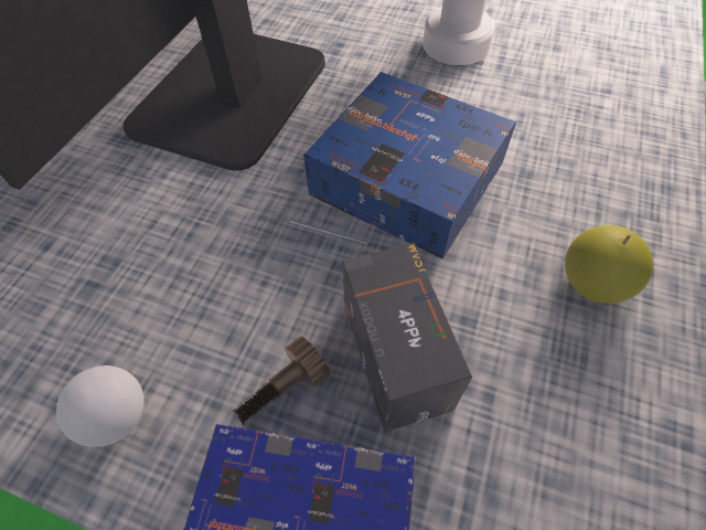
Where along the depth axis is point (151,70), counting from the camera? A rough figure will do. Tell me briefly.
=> Roughly 615 mm.
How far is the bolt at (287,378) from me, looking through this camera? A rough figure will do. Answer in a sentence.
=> The camera is 367 mm from the bolt at (287,378).
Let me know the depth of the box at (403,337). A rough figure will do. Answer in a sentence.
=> The box at (403,337) sits about 329 mm away.
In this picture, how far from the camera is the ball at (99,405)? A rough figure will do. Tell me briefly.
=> Roughly 330 mm.
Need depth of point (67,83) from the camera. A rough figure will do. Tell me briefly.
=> About 368 mm.
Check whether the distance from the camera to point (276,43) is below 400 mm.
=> no
